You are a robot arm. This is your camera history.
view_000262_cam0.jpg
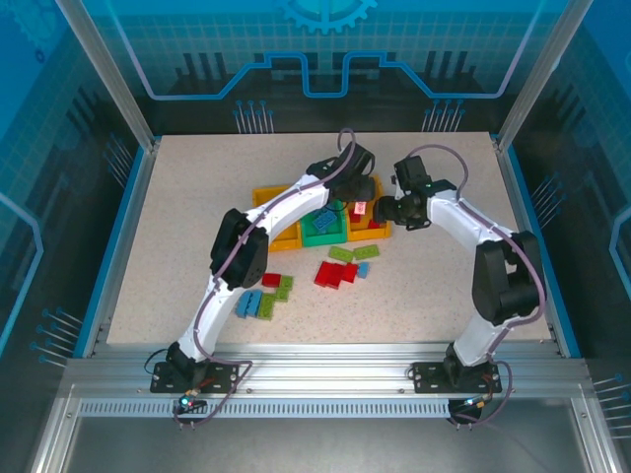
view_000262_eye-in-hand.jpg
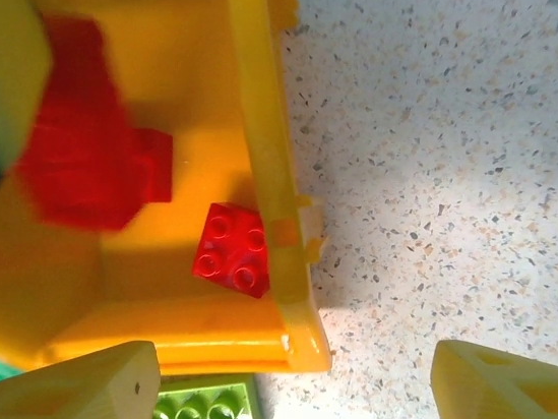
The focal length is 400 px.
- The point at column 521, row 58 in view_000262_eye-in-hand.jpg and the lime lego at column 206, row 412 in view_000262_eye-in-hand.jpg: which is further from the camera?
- the lime lego at column 206, row 412 in view_000262_eye-in-hand.jpg
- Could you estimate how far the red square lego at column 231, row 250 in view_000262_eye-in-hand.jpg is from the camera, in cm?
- 16.3 cm
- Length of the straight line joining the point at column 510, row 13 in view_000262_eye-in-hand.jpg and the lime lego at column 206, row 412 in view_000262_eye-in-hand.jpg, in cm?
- 21.5 cm
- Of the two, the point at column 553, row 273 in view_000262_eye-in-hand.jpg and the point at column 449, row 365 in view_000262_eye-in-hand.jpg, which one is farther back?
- the point at column 553, row 273 in view_000262_eye-in-hand.jpg
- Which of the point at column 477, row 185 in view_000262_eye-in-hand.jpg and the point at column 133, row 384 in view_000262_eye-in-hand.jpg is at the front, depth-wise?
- the point at column 133, row 384 in view_000262_eye-in-hand.jpg
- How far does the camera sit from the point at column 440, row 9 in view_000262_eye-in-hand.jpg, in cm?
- 16.3 cm
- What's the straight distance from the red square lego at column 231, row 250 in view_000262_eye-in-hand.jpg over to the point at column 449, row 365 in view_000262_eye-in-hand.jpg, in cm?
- 9.9 cm
